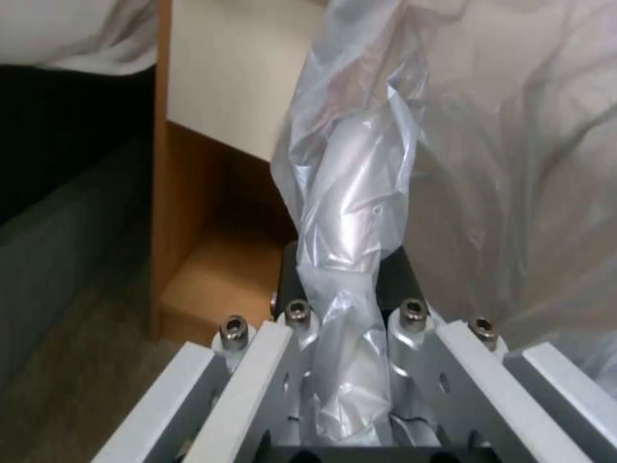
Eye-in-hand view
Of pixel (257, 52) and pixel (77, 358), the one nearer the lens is pixel (257, 52).
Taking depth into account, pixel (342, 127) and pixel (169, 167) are 324 mm apart.
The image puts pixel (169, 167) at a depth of 387 mm.
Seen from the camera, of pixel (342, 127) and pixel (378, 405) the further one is pixel (342, 127).
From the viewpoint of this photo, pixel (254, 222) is 654 mm away.
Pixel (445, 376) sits 82 mm from the camera.
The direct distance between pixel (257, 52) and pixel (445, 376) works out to 291 mm.
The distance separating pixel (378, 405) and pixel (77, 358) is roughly 485 mm.
